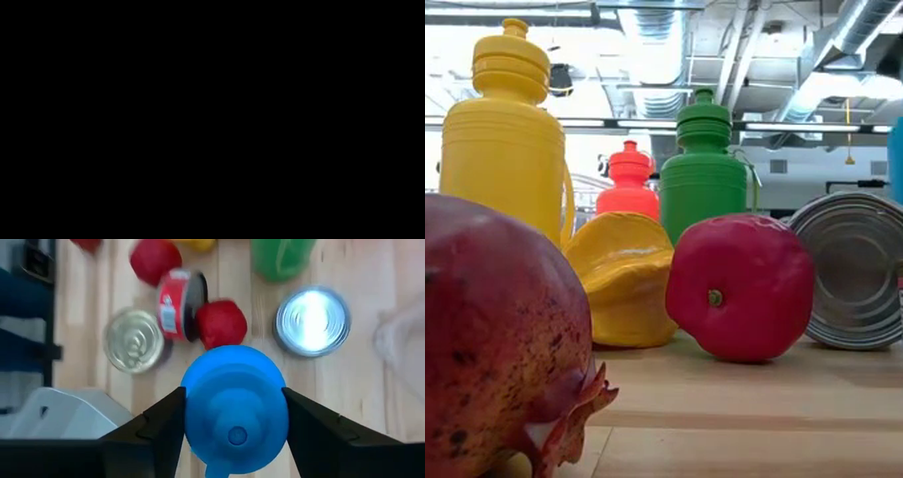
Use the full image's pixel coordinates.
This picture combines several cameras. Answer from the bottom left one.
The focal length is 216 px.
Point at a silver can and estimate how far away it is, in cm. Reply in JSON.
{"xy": [312, 320], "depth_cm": 24.7}
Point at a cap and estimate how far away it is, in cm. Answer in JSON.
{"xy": [236, 435], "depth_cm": 8.2}
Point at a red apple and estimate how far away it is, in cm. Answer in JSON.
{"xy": [220, 323], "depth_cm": 23.7}
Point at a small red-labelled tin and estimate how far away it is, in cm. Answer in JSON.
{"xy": [174, 305], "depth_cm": 22.6}
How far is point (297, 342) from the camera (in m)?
0.248
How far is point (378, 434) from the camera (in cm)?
6.2
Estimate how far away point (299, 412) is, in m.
0.083
